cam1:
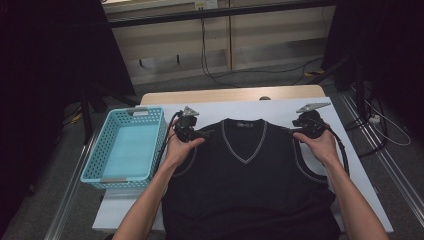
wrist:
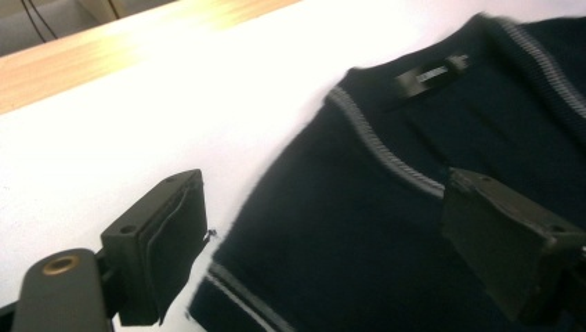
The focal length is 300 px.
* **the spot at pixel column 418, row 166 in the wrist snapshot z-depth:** 16.6 centimetres.
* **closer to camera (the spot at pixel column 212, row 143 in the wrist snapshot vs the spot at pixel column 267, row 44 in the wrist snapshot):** The spot at pixel column 212, row 143 in the wrist snapshot.
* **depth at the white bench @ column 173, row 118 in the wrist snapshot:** 18.3 centimetres.
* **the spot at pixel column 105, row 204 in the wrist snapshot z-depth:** 15.0 centimetres.
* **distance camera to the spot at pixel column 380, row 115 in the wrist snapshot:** 18.2 centimetres.
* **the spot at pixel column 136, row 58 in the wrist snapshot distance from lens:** 24.5 centimetres.
